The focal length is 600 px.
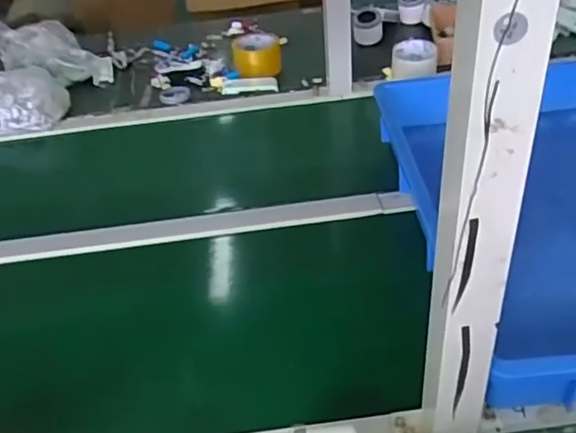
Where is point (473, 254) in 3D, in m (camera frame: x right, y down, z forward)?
(0.123, 0.025, 0.400)

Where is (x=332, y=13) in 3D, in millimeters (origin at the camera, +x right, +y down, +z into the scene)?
(78, -353, 1049)

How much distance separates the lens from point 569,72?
1.002 metres

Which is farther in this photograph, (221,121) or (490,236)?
(221,121)

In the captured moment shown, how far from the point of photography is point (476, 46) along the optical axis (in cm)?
31.3

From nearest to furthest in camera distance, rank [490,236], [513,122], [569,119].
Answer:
[513,122] → [490,236] → [569,119]

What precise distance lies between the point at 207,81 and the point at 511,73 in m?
0.970

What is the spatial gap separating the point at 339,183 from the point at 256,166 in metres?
0.176

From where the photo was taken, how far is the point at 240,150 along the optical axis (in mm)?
1198

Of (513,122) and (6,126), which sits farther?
(6,126)

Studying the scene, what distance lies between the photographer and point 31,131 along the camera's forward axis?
3.600 feet

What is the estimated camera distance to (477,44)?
0.312 m

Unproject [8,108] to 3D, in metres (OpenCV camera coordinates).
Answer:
(-0.513, -0.197, 1.105)

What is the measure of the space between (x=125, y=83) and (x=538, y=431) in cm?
106.0

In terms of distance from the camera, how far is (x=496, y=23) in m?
0.303

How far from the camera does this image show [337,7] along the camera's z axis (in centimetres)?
104.3

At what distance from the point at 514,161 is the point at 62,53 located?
3.824ft

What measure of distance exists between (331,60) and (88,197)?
526 millimetres

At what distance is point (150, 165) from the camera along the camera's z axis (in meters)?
1.164

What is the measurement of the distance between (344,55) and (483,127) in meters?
0.791

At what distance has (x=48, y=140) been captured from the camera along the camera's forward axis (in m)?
1.118

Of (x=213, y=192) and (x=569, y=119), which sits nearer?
(x=569, y=119)

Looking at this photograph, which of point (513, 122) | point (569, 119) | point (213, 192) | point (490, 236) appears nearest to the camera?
point (513, 122)
